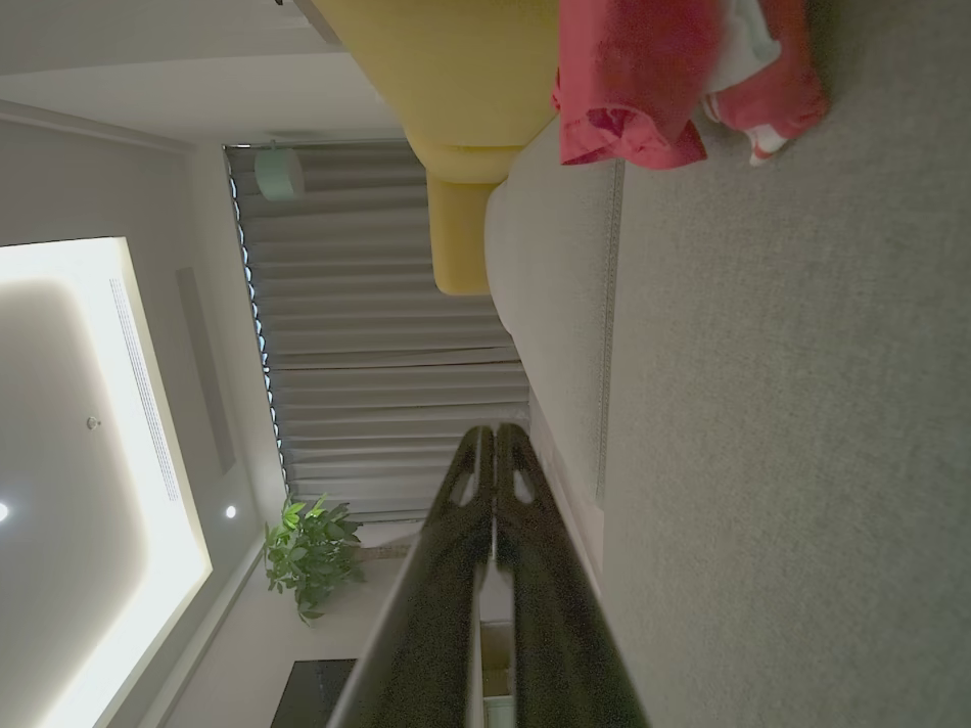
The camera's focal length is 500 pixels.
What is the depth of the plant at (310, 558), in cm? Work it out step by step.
True size ≈ 58.6 cm
Endpoints: (265, 563), (355, 554)
Apparent size = sqrt((355 - 265)^2 + (563 - 554)^2) = 90 px
Distance from the camera = focal length * true size / apparent size = 500 * 58.6 / 90 = 325.6 cm
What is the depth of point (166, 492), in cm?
309.5
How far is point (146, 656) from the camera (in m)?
2.646
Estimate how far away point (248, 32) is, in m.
1.491
